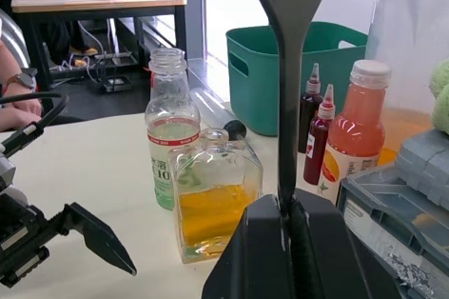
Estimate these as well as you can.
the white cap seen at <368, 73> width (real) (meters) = 0.04
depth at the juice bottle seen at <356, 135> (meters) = 0.40
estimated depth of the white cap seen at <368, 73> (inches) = 15
